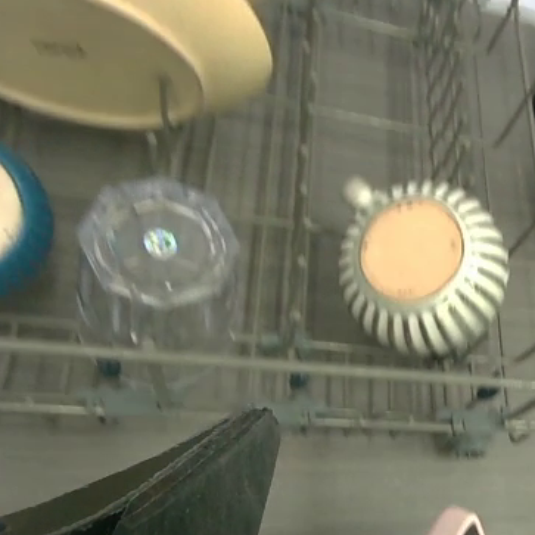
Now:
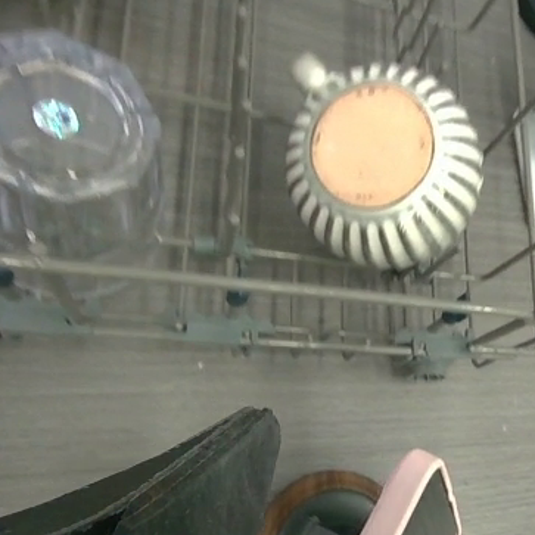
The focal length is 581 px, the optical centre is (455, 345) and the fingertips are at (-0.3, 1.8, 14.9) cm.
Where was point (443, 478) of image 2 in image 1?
out of view
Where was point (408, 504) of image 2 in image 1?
out of view
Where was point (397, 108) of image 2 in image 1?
[431, 216]
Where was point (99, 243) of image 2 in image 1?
[185, 342]
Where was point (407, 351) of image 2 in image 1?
[447, 427]
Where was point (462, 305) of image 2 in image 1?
[494, 380]
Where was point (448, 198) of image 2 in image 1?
[478, 289]
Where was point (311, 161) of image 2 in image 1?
[360, 264]
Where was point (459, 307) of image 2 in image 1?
[491, 382]
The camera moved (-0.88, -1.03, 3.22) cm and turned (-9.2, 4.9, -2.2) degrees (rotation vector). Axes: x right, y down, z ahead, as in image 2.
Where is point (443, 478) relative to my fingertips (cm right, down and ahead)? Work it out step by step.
In image 1: out of view, so can't triangulate
Depth ≈ 21.7 cm
Right of the camera = (x − centre x) × depth / focal length = (443 − 455) × 21.7 / 581 = -0.4 cm
Down from the camera = (y − centre y) × depth / focal length = (478 − 345) × 21.7 / 581 = 5.0 cm
Offset = (right, down, depth) − fingertips = (-0.4, 5.0, 21.7) − (-0.3, 1.8, 14.9) = (-0.1, 3.2, 6.8) cm
Between the fingers? no
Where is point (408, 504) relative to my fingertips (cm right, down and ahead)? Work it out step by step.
In image 1: out of view, so can't triangulate
Depth ≈ 18.7 cm
Right of the camera = (x − centre x) × depth / focal length = (408 − 455) × 18.7 / 581 = -1.5 cm
Down from the camera = (y − centre y) × depth / focal length = (504 − 345) × 18.7 / 581 = 5.1 cm
Offset = (right, down, depth) − fingertips = (-1.5, 5.1, 18.7) − (-0.3, 1.8, 14.9) = (-1.2, 3.3, 3.8) cm
Between the fingers? no
